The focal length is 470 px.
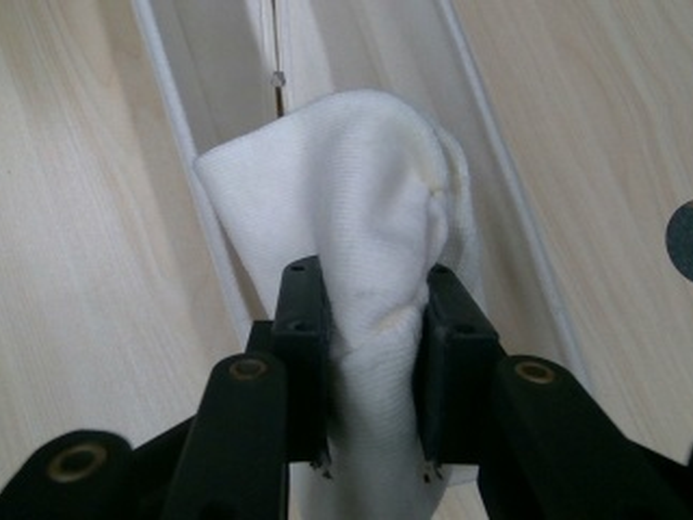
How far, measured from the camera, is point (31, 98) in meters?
0.250

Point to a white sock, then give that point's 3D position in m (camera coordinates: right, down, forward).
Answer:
(347, 204), at (0.000, -0.010, 0.086)

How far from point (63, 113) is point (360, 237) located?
24.3 centimetres

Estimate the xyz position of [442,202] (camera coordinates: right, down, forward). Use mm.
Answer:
(19, -11, 95)

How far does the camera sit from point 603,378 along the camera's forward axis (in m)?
0.260

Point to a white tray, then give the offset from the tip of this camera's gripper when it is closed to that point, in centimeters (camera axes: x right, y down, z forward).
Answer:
(185, 139), offset (-5.4, -4.6, 3.7)

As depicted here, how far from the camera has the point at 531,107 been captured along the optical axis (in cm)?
27.2

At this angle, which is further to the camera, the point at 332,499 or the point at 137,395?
the point at 137,395

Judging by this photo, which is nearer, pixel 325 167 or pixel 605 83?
pixel 325 167

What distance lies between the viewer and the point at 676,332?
0.266 metres

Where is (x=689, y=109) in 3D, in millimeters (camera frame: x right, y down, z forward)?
(194, -86, 278)

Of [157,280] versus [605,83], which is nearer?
[157,280]

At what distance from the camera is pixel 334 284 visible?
0.086 meters

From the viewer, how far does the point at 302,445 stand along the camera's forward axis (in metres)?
0.079

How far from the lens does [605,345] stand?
26.2 centimetres

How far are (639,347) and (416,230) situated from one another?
0.233m

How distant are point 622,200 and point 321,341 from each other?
0.839 feet

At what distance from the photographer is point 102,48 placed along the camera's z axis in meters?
0.256

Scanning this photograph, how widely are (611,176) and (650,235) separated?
0.039 metres
